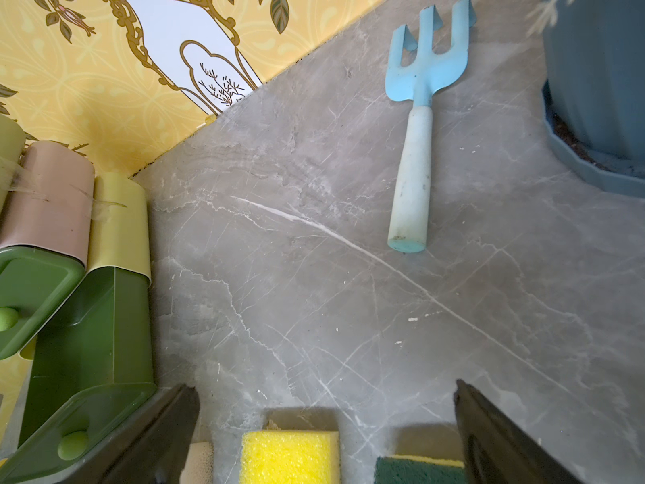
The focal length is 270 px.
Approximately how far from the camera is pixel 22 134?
13.66 inches

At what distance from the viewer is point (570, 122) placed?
0.158m

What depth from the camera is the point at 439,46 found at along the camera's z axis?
0.259 meters

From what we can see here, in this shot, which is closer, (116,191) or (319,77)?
(319,77)

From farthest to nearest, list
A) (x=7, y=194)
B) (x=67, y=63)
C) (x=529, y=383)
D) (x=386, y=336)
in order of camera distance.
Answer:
(x=67, y=63) → (x=7, y=194) → (x=386, y=336) → (x=529, y=383)

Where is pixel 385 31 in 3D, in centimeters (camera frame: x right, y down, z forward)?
(7.0, -22.1, 30.9)

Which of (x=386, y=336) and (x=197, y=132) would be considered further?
(x=197, y=132)

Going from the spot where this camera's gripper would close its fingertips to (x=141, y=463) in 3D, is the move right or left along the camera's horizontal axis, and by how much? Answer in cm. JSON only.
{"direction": "left", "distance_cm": 4.7}

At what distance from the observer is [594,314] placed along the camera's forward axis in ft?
0.466

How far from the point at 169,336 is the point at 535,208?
36.6 centimetres

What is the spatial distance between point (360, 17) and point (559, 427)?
1.364ft

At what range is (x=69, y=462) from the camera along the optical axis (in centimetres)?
25.5

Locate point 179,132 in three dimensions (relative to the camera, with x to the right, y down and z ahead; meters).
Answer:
(-0.278, -0.197, 0.523)

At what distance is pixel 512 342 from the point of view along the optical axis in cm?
15.5

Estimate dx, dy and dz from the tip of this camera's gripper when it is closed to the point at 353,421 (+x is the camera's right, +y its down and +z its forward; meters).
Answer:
(0.022, 0.062, 0.089)

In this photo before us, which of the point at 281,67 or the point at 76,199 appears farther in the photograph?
the point at 281,67

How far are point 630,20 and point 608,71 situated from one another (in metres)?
0.023

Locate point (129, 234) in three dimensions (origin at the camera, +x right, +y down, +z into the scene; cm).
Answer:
(-26.9, -0.9, 37.3)

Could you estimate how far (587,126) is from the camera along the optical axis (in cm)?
14.7

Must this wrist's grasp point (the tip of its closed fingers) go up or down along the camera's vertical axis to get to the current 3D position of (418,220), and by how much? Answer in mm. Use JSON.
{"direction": "up", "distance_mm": 65}

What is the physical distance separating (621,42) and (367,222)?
157mm

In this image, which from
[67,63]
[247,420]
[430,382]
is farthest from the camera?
[67,63]

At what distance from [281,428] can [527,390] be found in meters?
0.164

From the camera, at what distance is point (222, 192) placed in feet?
1.197

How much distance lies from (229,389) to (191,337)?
0.083m

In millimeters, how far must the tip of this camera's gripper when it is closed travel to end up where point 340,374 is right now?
111

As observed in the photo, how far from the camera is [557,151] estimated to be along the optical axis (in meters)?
0.169
